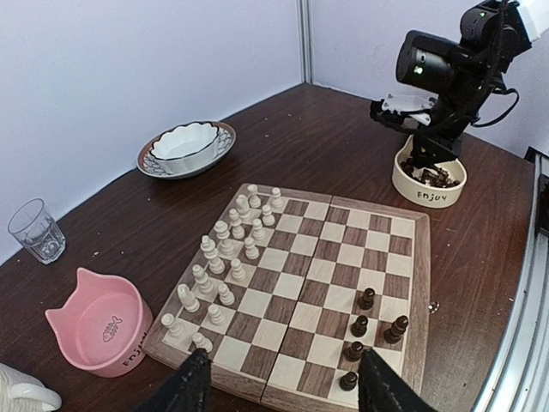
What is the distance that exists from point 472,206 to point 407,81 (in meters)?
0.249

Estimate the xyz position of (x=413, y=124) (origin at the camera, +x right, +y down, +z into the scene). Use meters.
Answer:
(0.188, -0.129, 0.373)

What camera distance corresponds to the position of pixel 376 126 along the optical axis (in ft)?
2.008

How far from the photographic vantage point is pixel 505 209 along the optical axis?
0.397 meters

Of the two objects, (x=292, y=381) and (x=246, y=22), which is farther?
(x=246, y=22)

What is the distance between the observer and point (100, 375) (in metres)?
0.249

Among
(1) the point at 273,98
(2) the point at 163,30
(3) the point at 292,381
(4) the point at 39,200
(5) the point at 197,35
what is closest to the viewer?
(3) the point at 292,381

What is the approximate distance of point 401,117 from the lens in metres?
0.372

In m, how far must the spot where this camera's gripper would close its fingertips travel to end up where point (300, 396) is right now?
0.172

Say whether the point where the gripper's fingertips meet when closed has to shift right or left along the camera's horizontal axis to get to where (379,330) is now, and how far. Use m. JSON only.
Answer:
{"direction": "right", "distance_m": 0.097}

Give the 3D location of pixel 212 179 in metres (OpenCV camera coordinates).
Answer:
(-0.126, -0.063, 0.509)

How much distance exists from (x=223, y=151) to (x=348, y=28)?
21.36 inches

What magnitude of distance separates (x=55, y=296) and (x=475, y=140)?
889 millimetres

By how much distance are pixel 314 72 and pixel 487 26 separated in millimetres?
726

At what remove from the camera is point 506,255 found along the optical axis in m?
0.332

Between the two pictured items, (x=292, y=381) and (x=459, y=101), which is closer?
(x=292, y=381)

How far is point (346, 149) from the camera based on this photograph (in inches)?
21.53

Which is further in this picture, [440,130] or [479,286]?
[440,130]

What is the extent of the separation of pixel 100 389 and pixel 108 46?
1.902ft

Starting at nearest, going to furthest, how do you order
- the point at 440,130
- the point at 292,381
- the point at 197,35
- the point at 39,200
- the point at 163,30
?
the point at 292,381 < the point at 440,130 < the point at 39,200 < the point at 163,30 < the point at 197,35

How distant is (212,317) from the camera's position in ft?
0.903

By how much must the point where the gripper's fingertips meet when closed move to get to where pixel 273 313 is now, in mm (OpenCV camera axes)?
(-11, 50, 196)

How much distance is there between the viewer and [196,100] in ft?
2.117

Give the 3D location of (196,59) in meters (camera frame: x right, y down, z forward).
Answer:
(-0.203, -0.364, 0.593)

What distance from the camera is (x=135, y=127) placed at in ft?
1.830

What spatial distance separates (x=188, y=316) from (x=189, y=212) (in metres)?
0.202

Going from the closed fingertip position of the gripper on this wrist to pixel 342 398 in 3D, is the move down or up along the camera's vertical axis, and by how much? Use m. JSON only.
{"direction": "down", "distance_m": 0.112}
